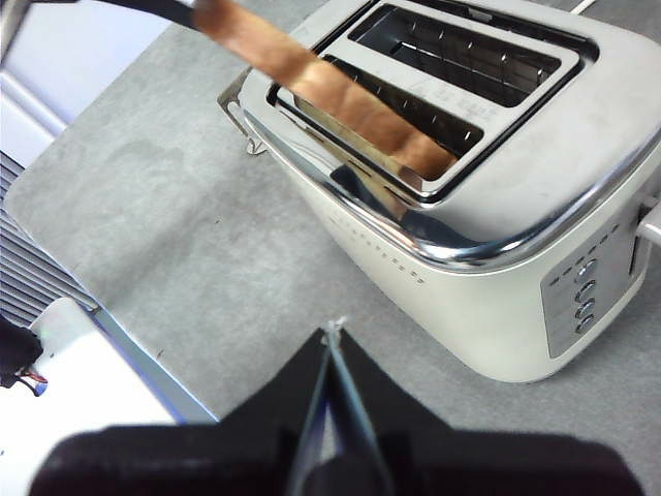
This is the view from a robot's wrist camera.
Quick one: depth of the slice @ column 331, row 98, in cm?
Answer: 21.3 cm, roughly.
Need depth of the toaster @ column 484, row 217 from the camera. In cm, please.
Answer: It's 19.5 cm away.
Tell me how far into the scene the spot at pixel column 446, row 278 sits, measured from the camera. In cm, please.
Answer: Close to 20.5 cm.
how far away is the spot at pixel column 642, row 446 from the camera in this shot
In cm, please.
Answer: Looks like 28.4 cm.
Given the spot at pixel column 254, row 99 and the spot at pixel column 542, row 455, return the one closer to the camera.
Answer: I'd say the spot at pixel column 542, row 455.
